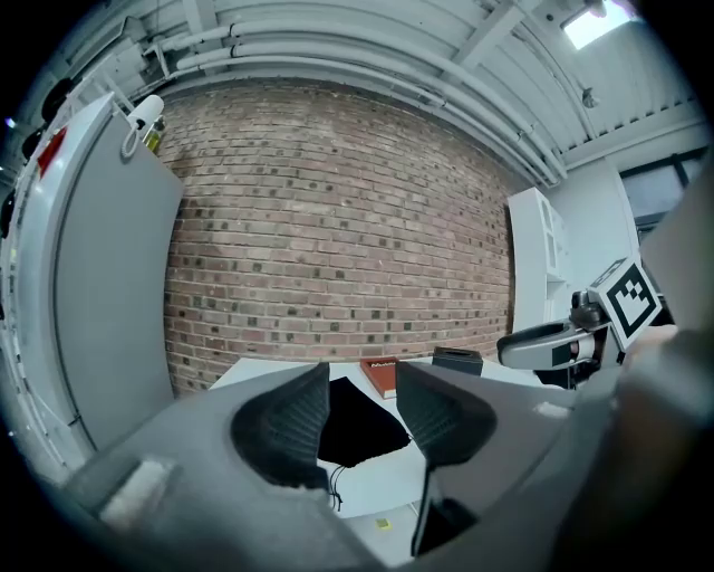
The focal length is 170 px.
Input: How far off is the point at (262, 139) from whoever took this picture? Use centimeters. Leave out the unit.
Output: 64.0
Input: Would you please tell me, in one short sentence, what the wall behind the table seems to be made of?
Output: The wall seems to be made of brick.
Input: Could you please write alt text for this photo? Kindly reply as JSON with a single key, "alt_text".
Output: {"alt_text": "Wide-angle view past a gripper's two dark fingers to a white table holding a black fabric item with cords, a reddish-orange box or book and a dark box, in front of a brick wall."}
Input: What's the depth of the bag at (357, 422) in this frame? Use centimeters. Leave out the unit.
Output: 35.0
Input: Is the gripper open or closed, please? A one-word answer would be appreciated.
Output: Open
